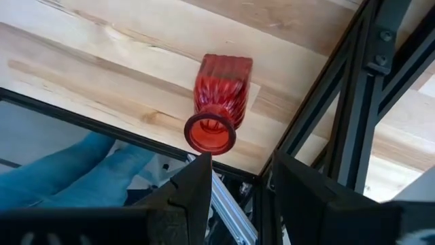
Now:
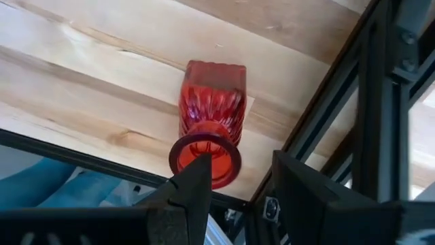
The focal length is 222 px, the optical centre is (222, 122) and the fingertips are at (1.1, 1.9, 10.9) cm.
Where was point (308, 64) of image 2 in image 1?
[308, 57]
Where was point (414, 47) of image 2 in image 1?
[390, 44]
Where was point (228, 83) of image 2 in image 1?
[235, 73]
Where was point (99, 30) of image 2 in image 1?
[134, 31]
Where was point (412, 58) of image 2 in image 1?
[386, 54]
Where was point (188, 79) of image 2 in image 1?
[202, 70]
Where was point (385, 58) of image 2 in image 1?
[363, 54]
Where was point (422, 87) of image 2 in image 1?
[413, 75]
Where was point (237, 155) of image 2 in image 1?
[234, 130]
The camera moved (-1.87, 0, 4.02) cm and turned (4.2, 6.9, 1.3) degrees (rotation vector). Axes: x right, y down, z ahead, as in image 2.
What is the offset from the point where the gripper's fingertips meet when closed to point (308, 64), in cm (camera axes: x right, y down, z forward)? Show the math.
Match in image 1: (308, 57)
Lens distortion: small
Corrected for the turn = (308, 57) rotated by (-4.2, -6.9, -1.3) degrees = (276, 75)
Parallax in x = 276 - 308 = -32 px
Pixels from centre = 276 - 222 = 54 px
Depth = (focal length · move right - pixels from centre · move ahead) / parallax = (222 · (-1.87) - 54 · 4.02) / (-32) = (-415.14 - 217.08) / (-32) = -632.22 / (-32) = 19.8 cm
Right of the camera = (x - centre x) · depth / focal length = (308 - 222) · 19.8 / 222 = 7.7 cm
Down from the camera = (y - centre y) · depth / focal length = (64 - 122) · 19.8 / 222 = -5.2 cm
From the fingertips = (right, down, depth) - fingertips = (7.7, -5.2, 19.8) - (1.1, 1.9, 10.9) = (6.6, -7.1, 8.9) cm
Between the fingers? no
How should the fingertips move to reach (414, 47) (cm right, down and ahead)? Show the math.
Match in image 1: (390, 44)
Lens distortion: small
Corrected for the turn = (390, 44) rotated by (-4.2, -6.9, -1.3) degrees = (347, 64)
Parallax in x = 347 - 414 = -67 px
Pixels from centre = 347 - 222 = 125 px
Depth = (focal length · move right - pixels from centre · move ahead) / parallax = (222 · (-1.87) - 125 · 4.02) / (-67) = (-415.14 - 502.5) / (-67) = -917.64 / (-67) = 13.7 cm
Right of the camera ≈ 12.0 cm
Down from the camera ≈ -4.7 cm
From the fingertips = (right, down, depth) - fingertips = (12.0, -4.7, 13.7) - (1.1, 1.9, 10.9) = (10.9, -6.6, 2.8) cm
Between the fingers? no
